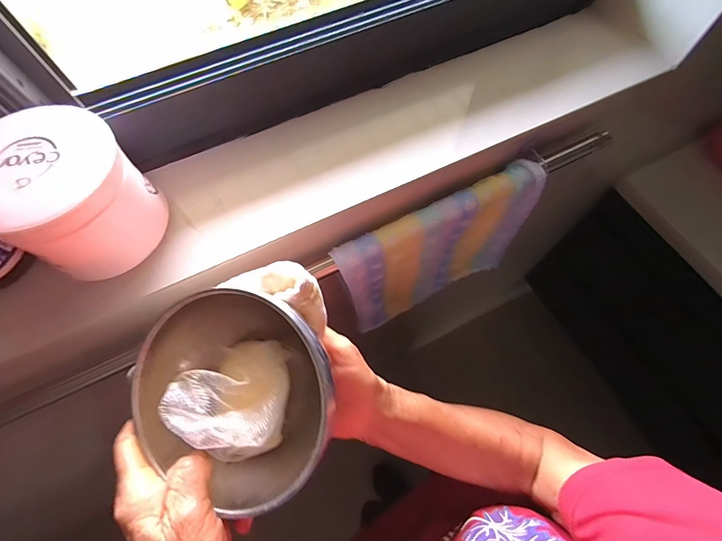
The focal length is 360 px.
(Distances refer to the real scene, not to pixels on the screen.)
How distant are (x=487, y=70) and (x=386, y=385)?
0.46 meters

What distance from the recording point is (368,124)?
60.4 cm

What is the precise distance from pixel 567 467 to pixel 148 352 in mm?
332

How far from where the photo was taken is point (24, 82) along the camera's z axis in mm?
284

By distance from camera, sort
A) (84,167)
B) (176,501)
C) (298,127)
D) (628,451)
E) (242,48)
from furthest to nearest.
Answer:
(628,451), (298,127), (242,48), (84,167), (176,501)

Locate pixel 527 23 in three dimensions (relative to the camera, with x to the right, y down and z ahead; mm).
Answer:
(210, -311, 454)

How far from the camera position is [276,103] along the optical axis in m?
0.60

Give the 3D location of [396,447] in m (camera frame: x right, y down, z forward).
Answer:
(0.031, 0.152, 0.309)

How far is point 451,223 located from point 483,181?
0.180 feet

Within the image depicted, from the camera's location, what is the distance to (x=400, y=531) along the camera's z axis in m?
0.40

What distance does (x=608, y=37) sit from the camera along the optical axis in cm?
40.3

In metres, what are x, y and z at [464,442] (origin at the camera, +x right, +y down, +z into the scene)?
(0.091, 0.151, 0.317)

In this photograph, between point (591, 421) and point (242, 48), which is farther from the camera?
point (591, 421)

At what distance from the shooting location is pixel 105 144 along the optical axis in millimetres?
243

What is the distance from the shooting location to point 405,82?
0.56 m

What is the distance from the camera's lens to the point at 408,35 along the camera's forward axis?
1.670 feet

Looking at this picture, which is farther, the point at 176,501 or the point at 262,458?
the point at 262,458

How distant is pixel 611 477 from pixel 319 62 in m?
0.60

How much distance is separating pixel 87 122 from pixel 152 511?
25.3cm

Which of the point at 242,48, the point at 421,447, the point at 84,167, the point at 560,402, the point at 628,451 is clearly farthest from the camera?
the point at 560,402

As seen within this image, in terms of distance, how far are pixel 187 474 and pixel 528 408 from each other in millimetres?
1360

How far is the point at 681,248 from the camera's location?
1.944 ft

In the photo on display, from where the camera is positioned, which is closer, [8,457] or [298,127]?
[298,127]
